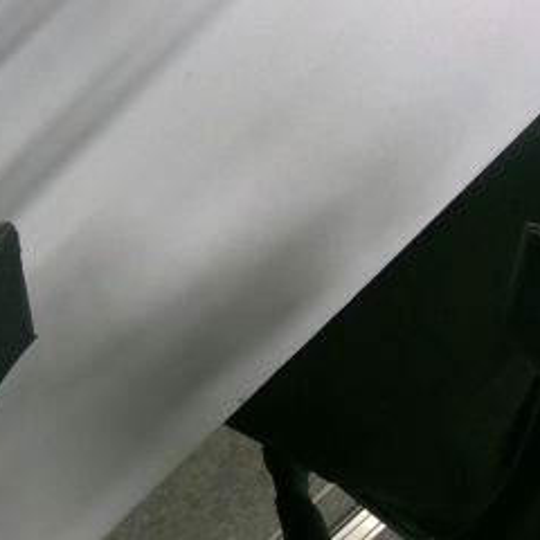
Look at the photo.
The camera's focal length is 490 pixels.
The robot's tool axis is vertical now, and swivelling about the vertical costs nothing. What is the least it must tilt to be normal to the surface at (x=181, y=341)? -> ~0 deg
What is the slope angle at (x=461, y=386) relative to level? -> ~7 deg
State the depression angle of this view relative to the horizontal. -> ~66 deg
